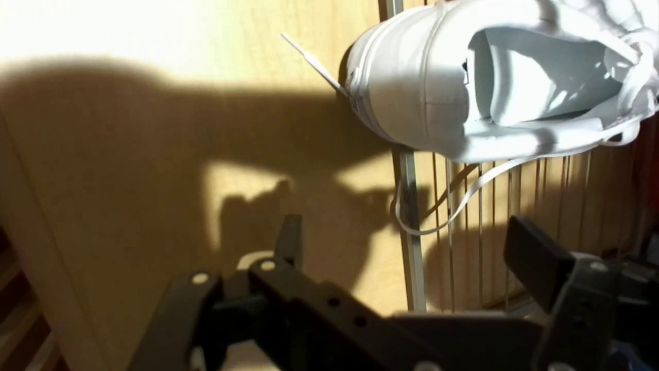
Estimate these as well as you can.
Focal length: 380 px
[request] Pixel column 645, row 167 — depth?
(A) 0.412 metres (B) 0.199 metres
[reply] A
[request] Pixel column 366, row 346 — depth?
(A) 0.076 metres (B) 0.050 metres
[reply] A
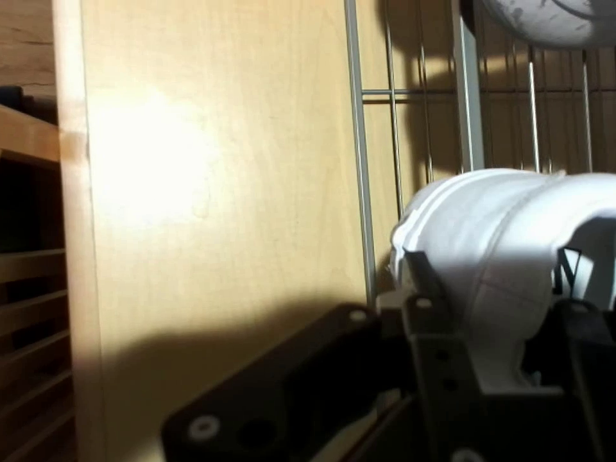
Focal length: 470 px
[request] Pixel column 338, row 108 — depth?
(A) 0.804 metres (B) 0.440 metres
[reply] B
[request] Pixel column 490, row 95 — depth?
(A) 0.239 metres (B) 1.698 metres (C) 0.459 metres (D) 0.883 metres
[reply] C
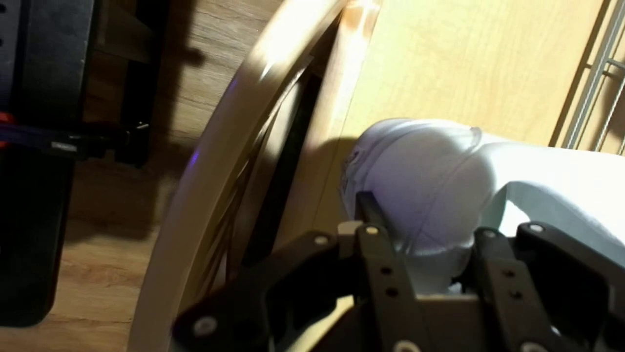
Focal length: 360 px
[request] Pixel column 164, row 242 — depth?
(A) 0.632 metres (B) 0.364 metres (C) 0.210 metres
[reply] C
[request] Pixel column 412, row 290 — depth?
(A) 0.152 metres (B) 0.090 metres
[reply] B
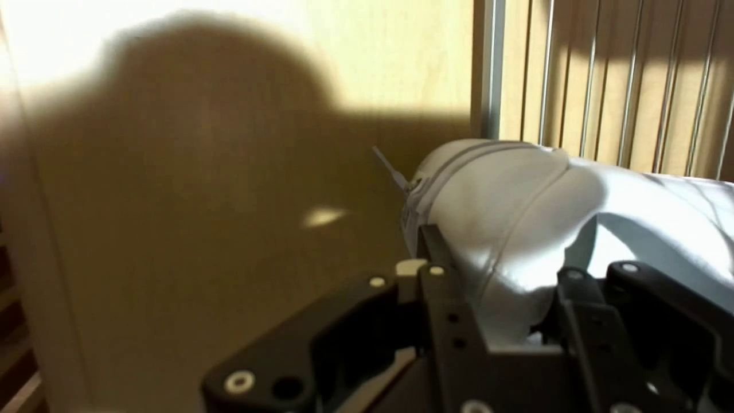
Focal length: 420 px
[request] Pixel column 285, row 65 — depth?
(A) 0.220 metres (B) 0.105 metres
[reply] A
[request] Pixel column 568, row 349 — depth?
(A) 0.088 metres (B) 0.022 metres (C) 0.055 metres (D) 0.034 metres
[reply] A
